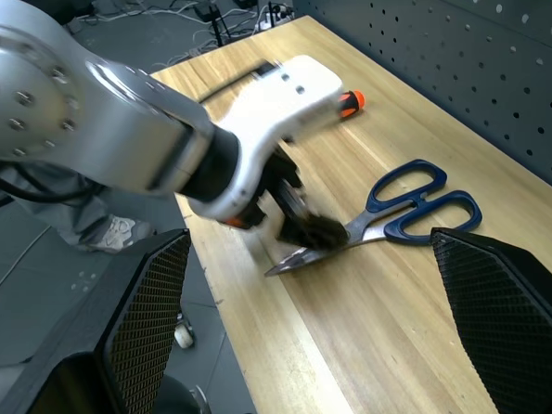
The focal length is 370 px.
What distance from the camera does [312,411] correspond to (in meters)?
0.239

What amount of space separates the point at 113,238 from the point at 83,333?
1269 millimetres

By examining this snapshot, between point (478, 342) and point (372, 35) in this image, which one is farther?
point (372, 35)

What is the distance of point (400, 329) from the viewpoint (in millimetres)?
261

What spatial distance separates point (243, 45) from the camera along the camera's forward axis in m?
0.556

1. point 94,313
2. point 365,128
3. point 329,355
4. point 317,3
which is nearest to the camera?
point 94,313

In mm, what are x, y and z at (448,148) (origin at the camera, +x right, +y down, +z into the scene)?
(170, -58, 361)

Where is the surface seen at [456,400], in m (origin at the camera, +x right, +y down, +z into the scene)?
(0.114, 0.121, 0.230)

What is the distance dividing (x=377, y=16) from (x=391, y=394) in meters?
0.419

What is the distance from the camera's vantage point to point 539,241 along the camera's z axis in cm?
28.5

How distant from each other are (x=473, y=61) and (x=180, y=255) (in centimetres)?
35.8

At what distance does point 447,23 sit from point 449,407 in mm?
332

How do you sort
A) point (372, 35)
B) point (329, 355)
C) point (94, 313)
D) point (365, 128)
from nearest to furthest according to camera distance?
point (94, 313), point (329, 355), point (365, 128), point (372, 35)

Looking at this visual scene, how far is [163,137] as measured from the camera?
0.646 ft

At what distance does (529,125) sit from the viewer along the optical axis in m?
0.314

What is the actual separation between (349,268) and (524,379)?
23.0cm

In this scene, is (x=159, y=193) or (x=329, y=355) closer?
(x=159, y=193)

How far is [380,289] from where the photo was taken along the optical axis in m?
0.282

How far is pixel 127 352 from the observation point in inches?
2.56

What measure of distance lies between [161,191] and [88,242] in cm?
113.0

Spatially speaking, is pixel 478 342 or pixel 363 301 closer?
pixel 478 342

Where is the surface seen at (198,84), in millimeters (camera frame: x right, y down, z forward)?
(-108, -170, 506)

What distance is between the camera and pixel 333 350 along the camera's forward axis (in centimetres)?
26.1
